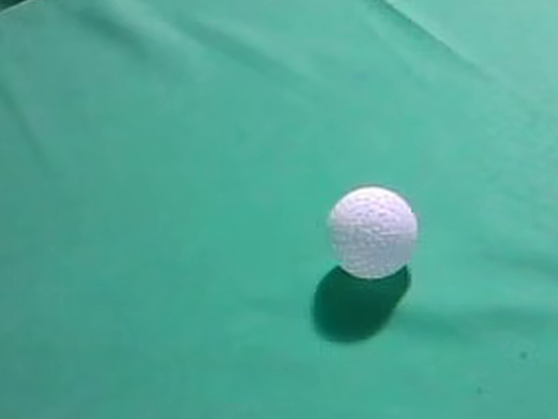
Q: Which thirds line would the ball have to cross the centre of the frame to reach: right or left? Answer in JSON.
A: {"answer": "left"}
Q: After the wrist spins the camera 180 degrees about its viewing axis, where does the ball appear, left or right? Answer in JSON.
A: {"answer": "left"}
